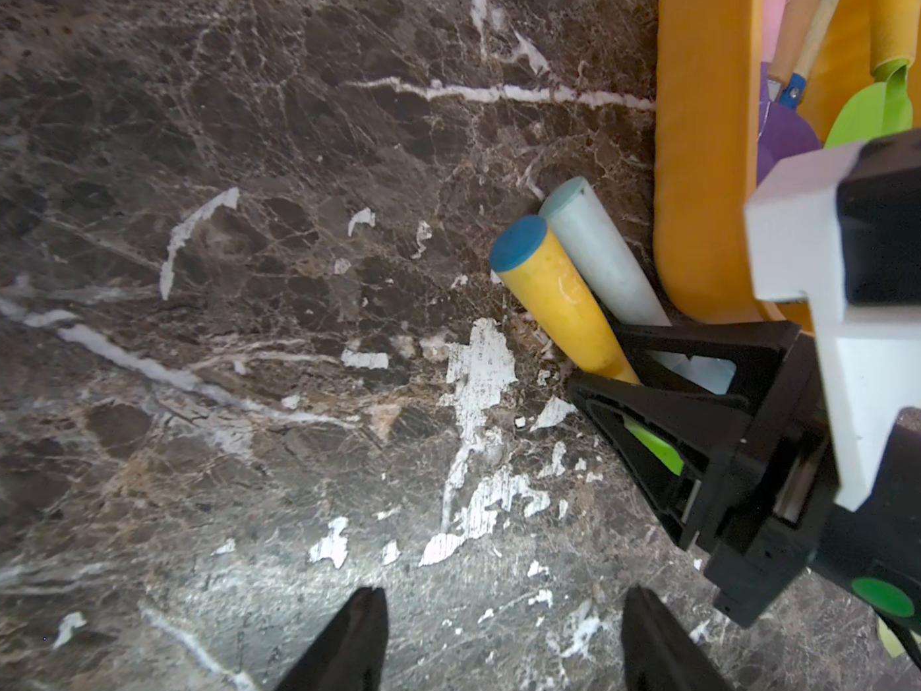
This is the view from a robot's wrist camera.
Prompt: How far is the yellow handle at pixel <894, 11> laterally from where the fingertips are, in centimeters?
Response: 19.3cm right

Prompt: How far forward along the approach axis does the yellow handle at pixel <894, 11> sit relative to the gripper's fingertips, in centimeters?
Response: around 20.5cm

